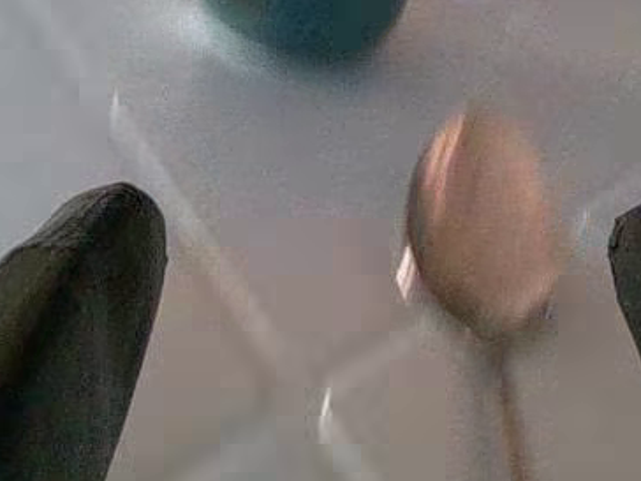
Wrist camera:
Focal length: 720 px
pixel of the metal spoon: (x=483, y=226)
